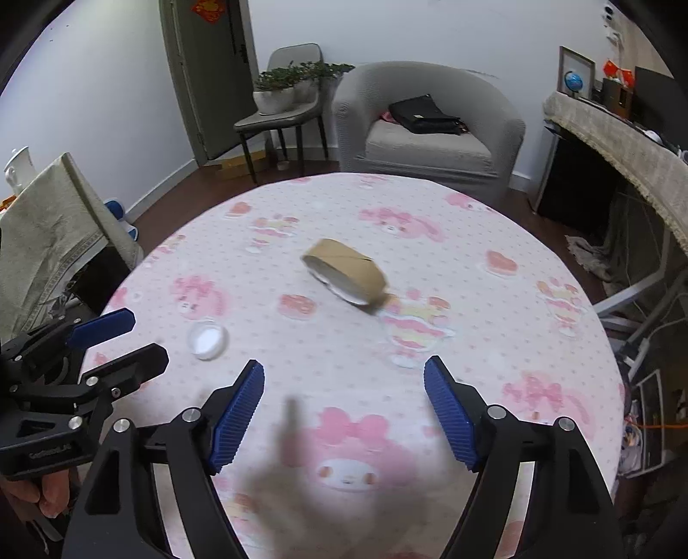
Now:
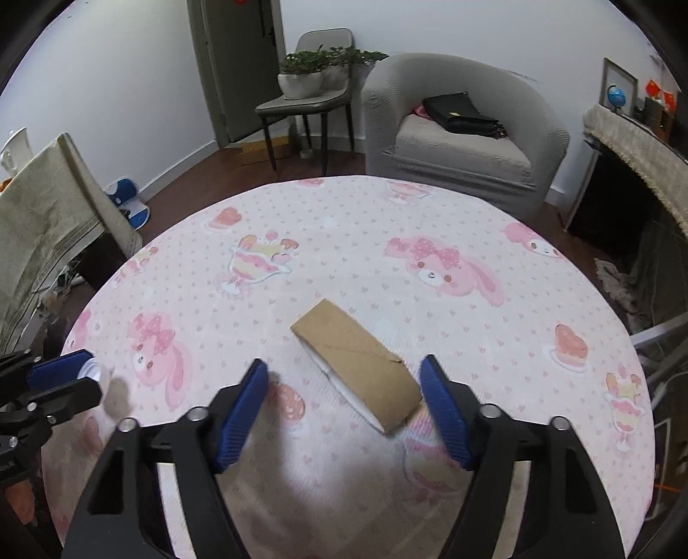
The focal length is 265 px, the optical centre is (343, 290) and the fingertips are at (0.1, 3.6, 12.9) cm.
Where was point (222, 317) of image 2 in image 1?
[250, 266]
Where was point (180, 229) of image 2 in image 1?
[201, 221]
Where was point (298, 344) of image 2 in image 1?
[306, 271]
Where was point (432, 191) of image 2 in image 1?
[392, 179]
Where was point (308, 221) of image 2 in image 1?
[302, 205]
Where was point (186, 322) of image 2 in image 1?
[222, 275]
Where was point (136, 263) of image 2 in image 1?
[166, 247]
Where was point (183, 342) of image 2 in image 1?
[222, 287]
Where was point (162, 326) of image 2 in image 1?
[202, 281]
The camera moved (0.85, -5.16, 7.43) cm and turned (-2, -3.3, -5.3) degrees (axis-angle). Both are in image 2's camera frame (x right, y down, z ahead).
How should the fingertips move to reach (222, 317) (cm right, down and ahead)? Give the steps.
Same point in image 1: (250, 266)
Lens distortion: small
Corrected for the turn = (250, 266) rotated by (2, 3.3, 5.3) degrees = (269, 249)
Disparity in y = 249 − 317 = -68 px
Pixels from centre = 249 − 290 = -41 px
Depth = (focal length × move down − pixels from centre × move ahead) / disparity = (265 × (-5.16) − (-41) × 7.43) / (-68) = (-1367.4 − (-304.63)) / (-68) = -1062.77 / (-68) = 15.6 cm
Right of the camera ≈ -7.7 cm
Down from the camera ≈ 1.7 cm
From the fingertips = (right, down, depth) − fingertips = (-7.7, 1.7, 15.6) − (0.1, 3.6, 12.9) = (-7.8, -1.9, 2.7) cm
If I closed now, would that point be between the fingertips? no
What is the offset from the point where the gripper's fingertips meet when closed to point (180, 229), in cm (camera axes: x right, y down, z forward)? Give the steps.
Same point in image 1: (201, 221)
Lens distortion: too large to triangulate
Depth by eye ≈ 21.4 cm
Right of the camera ≈ -15.6 cm
Down from the camera ≈ -5.8 cm
From the fingertips = (right, down, depth) − fingertips = (-15.6, -5.8, 21.4) − (0.1, 3.6, 12.9) = (-15.7, -9.4, 8.5) cm
If I closed now, would that point be between the fingertips? no
